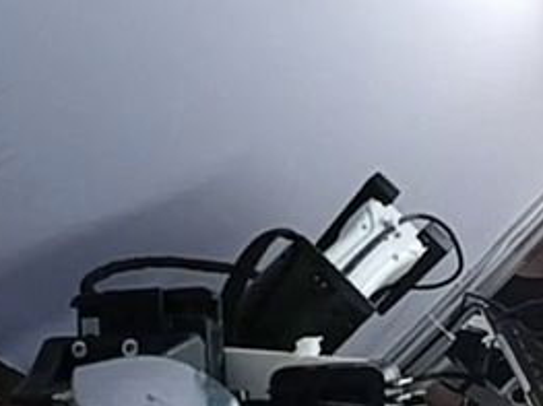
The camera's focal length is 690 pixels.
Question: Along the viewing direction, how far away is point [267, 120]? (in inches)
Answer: Roughly 29.2 in.

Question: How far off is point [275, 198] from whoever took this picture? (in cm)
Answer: Maybe 77.2 cm.

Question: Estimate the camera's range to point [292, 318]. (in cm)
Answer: Roughly 33.4 cm from the viewpoint.

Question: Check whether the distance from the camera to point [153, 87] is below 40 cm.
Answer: No

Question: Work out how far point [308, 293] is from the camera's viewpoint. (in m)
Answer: Somewhere near 0.334 m.

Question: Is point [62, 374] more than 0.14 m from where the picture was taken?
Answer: Yes

